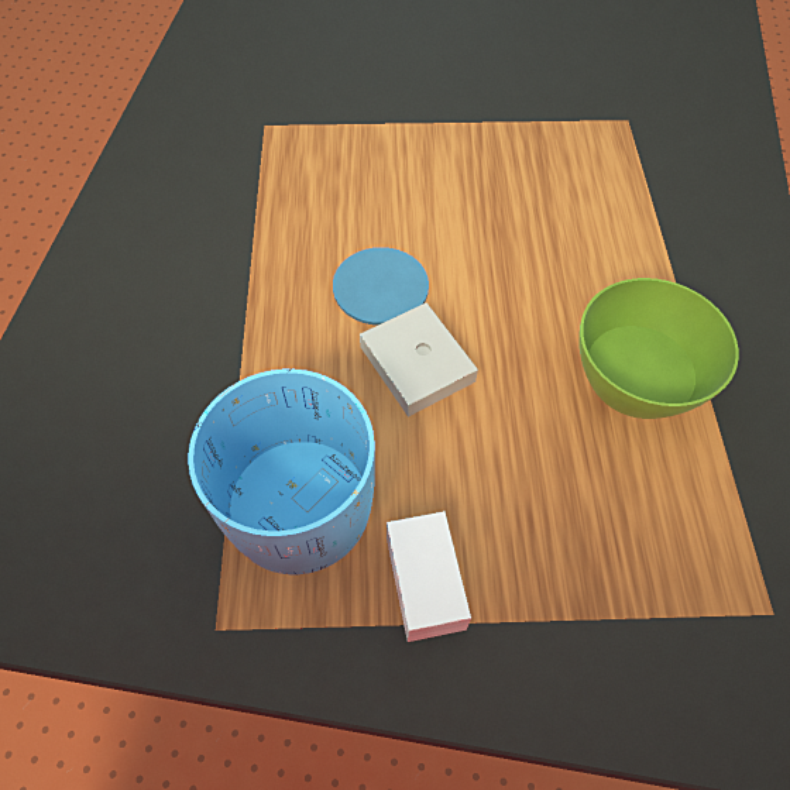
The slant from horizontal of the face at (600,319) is 70°.
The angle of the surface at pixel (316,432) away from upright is 5°.
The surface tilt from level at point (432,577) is 0°.
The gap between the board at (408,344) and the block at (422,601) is 9.5 cm.
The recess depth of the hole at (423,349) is 0.4 cm.
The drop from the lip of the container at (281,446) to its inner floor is 9.3 cm.
